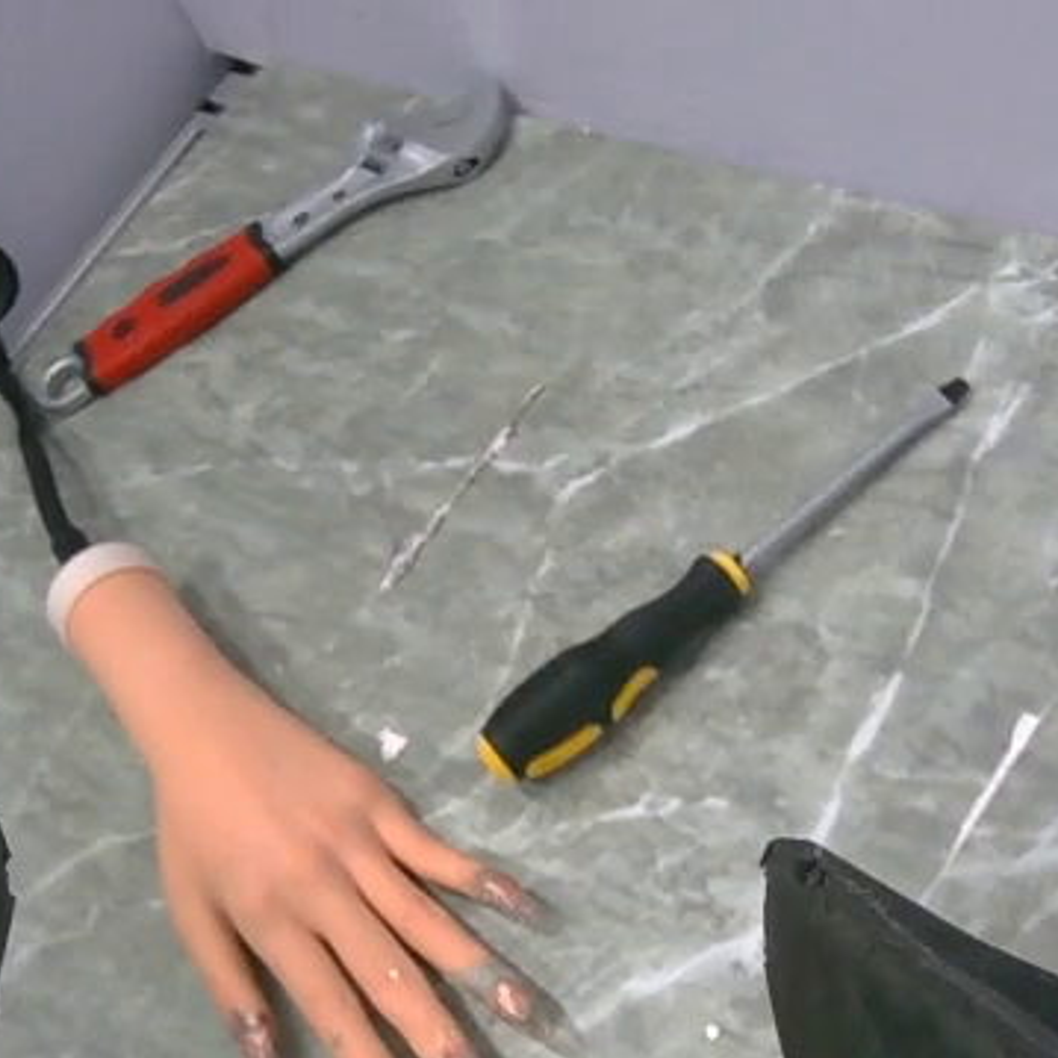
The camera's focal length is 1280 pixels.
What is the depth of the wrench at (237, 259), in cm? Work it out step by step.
True size ≈ 25.2 cm
Edge pixels: (42, 376), (508, 98)
Size in pixels = sqrt((508 - 42)^2 + (376 - 98)^2) = 543 px
Distance = focal length * true size / size in pixels = 1280 * 25.2 / 543 = 59.4 cm
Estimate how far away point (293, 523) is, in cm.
52.5
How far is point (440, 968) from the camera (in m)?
0.401
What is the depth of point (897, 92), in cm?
43.1
